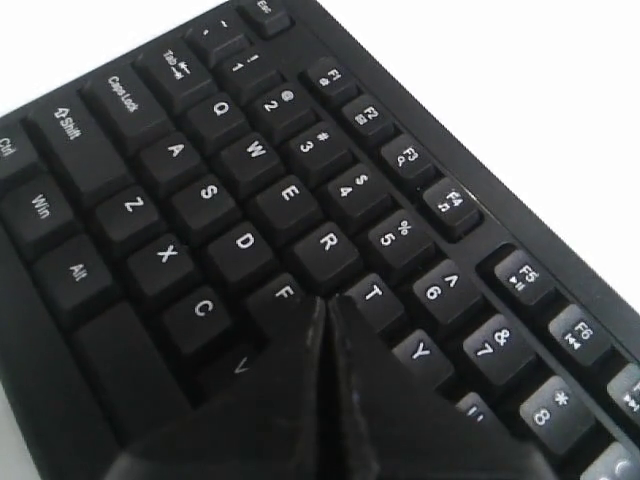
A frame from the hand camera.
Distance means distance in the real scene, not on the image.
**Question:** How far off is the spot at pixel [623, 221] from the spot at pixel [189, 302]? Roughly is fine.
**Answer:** 14 centimetres

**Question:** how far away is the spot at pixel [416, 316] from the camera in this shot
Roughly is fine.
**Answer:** 13 centimetres

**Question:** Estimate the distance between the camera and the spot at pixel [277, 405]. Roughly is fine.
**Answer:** 7 centimetres

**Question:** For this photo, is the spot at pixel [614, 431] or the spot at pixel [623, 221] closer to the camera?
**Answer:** the spot at pixel [614, 431]

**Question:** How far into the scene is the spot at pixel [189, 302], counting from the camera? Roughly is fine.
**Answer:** 13 centimetres

